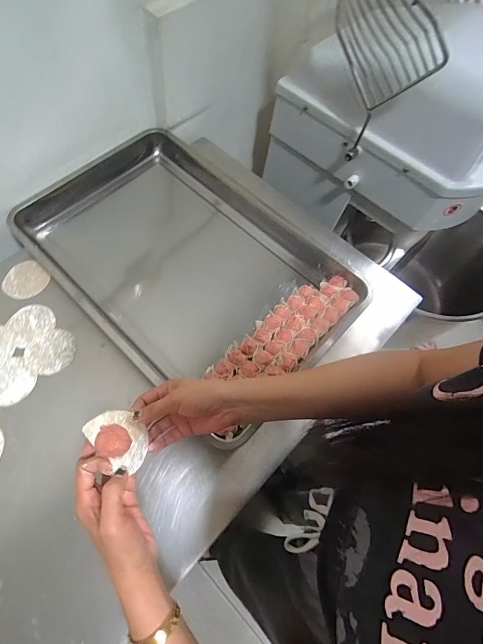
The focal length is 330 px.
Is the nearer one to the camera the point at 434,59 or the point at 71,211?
the point at 434,59

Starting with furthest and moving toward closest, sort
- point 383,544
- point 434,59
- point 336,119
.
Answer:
point 336,119
point 434,59
point 383,544

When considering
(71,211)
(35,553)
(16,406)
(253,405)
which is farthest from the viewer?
(71,211)

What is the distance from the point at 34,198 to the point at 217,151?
397 millimetres

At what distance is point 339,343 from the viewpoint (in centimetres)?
59.1

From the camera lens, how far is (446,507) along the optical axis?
0.201 m

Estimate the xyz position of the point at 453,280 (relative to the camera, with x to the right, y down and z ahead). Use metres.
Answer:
(0.638, -0.126, 1.084)

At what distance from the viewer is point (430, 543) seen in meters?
0.197

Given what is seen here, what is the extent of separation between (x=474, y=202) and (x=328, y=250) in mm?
342

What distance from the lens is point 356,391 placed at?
37.6 centimetres

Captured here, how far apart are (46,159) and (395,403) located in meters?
0.714

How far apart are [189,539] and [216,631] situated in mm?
809

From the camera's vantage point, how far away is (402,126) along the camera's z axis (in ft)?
2.119

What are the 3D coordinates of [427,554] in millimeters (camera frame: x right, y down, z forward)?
(101, 128, 194)

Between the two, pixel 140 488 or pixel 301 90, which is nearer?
pixel 140 488

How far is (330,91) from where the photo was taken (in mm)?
702

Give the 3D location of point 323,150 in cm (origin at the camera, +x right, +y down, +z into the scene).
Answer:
(18.6, -40.6, 80.5)

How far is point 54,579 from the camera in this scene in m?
0.408

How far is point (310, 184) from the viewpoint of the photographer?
2.986 ft

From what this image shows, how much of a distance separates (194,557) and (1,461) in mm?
310

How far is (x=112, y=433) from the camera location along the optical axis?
1.069ft

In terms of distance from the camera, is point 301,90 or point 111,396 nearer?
point 111,396

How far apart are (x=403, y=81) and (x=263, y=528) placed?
1.267m
